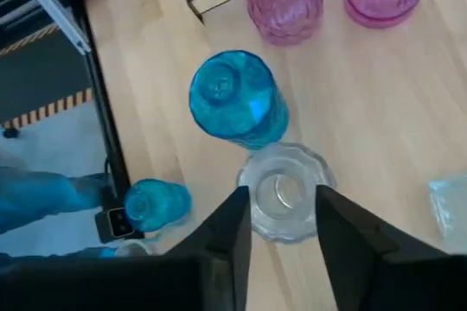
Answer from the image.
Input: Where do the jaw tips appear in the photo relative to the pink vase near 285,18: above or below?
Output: Below.
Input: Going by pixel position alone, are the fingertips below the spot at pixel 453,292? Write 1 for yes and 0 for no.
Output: 0.
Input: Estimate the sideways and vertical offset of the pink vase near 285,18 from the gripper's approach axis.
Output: Right by 0.6 inches; up by 3.1 inches.
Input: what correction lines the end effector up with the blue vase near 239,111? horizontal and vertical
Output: Left by 0.8 inches; up by 0.7 inches.
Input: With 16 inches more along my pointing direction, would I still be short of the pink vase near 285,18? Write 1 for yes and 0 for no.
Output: 0
